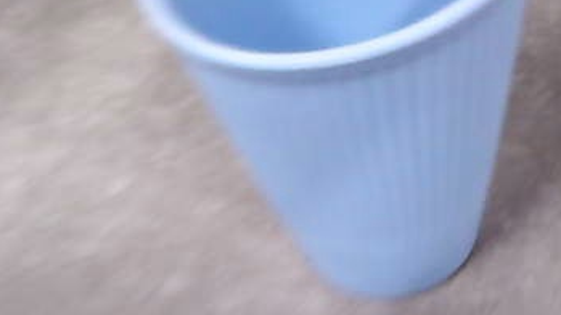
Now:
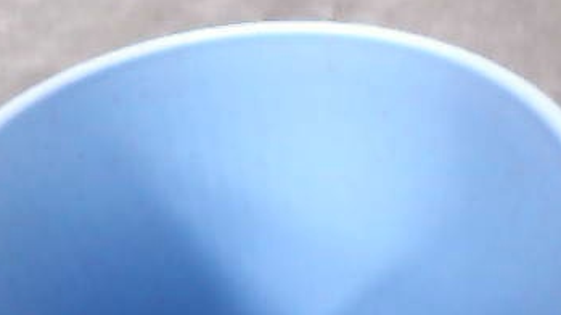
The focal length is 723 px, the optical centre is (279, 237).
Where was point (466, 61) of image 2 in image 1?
out of view
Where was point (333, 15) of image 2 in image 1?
out of view
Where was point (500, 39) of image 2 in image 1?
out of view
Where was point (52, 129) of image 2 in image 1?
out of view
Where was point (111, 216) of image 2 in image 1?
out of view
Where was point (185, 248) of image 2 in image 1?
out of view
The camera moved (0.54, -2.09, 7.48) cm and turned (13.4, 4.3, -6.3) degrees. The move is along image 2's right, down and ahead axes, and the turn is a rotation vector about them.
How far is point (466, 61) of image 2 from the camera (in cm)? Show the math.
Match in image 1: out of view, so can't triangulate
Depth by eye ≈ 9.5 cm
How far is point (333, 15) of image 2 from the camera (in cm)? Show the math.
Match in image 1: out of view, so can't triangulate
Depth by eye ≈ 36.0 cm
